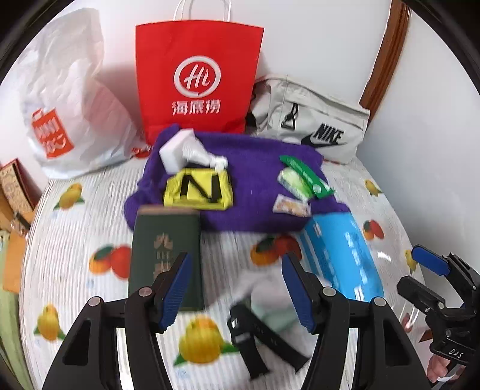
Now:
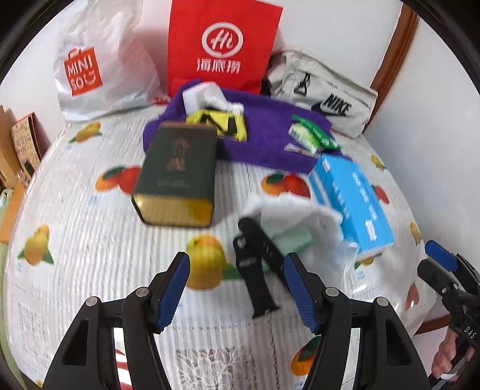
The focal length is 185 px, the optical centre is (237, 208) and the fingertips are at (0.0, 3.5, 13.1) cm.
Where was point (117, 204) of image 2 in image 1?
[114, 290]
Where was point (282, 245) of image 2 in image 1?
[273, 322]
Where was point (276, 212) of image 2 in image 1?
[266, 294]
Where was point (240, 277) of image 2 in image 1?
[235, 350]
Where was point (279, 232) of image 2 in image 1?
[269, 312]
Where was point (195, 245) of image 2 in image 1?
[193, 328]
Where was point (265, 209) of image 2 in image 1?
[255, 291]
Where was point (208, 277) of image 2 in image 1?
[208, 353]
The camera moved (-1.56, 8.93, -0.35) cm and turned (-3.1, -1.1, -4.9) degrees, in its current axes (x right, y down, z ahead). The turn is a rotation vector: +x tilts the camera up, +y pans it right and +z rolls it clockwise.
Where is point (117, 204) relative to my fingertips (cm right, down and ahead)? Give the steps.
Same point in image 1: (114, 290)
Lens distortion: too large to triangulate
Estimated depth ~ 20.2 cm
Right of the camera ~ -15.5 cm
Down from the camera ~ -0.5 cm
Offset = (right, down, depth) - fingertips = (-15.5, -0.5, 20.2) - (0.0, 3.5, 13.1) = (-15.5, -4.0, 7.1) cm
Between the fingers? no
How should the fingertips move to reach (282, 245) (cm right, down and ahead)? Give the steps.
Same point in image 1: (273, 322)
Lens distortion: too large to triangulate
Estimated depth ~ 19.9 cm
Right of the camera ~ 5.1 cm
Down from the camera ~ 4.1 cm
Offset = (right, down, depth) - fingertips = (5.1, 4.1, 19.9) - (0.0, 3.5, 13.1) = (5.1, 0.6, 6.8) cm
Between the fingers? no
